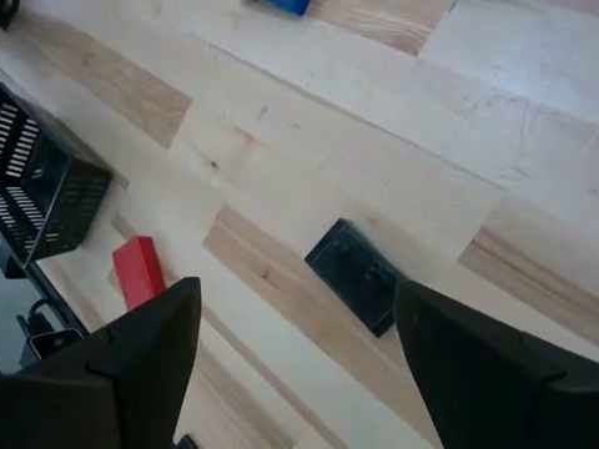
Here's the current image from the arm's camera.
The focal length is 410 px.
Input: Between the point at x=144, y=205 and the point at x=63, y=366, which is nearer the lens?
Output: point at x=63, y=366
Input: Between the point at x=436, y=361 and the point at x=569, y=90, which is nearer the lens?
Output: point at x=436, y=361
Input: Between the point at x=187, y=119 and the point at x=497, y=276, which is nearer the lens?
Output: point at x=497, y=276
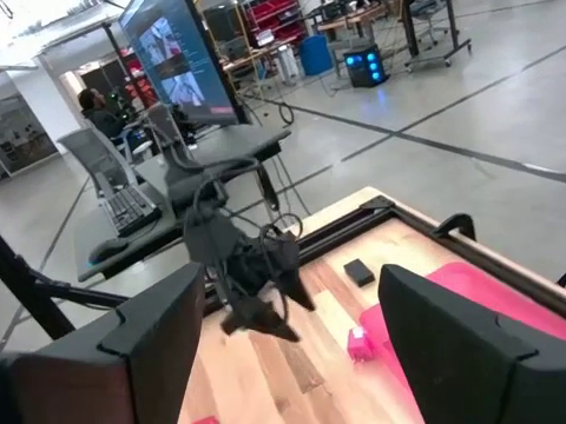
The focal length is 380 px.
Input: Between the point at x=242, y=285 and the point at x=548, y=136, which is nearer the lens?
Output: point at x=242, y=285
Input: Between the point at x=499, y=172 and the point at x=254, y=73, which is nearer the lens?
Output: point at x=499, y=172
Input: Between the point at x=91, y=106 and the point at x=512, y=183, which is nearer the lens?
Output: point at x=512, y=183
